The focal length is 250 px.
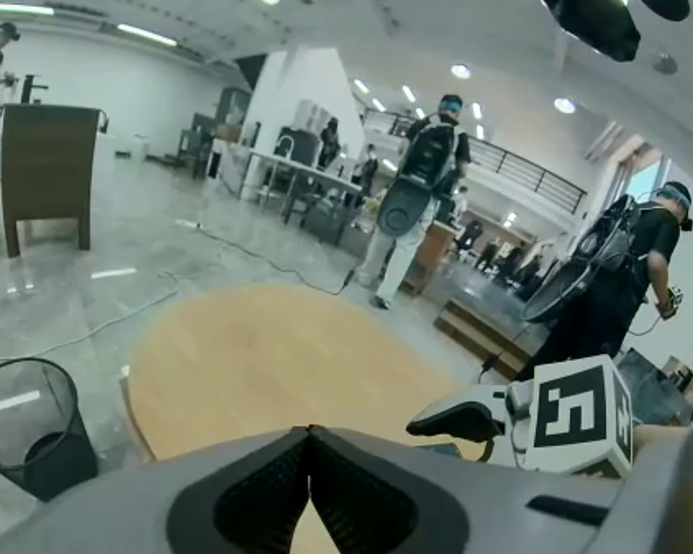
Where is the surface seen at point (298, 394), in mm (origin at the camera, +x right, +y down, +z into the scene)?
(-56, 145, 281)

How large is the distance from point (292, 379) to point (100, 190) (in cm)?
291.0

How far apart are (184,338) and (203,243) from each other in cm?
158.1

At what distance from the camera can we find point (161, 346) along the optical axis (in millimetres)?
240

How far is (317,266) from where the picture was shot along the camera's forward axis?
7.000ft

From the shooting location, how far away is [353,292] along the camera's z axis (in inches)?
76.43

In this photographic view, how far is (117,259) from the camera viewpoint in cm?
97.0

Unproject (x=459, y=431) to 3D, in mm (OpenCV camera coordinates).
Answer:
(125, 159, 228)

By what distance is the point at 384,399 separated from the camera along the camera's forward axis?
0.339 m

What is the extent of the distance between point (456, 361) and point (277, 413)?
1710mm

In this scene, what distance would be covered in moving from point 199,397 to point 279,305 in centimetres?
24.6

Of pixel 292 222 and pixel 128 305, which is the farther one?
pixel 292 222

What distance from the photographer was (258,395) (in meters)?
0.250

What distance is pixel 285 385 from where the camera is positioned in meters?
0.283

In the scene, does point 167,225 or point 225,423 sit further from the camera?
point 167,225

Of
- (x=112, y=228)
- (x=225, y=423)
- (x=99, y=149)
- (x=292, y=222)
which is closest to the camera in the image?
(x=225, y=423)

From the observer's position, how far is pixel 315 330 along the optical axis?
0.422m

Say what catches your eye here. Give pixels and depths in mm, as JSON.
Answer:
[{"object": "round wooden table", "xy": [259, 353], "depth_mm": 313}]
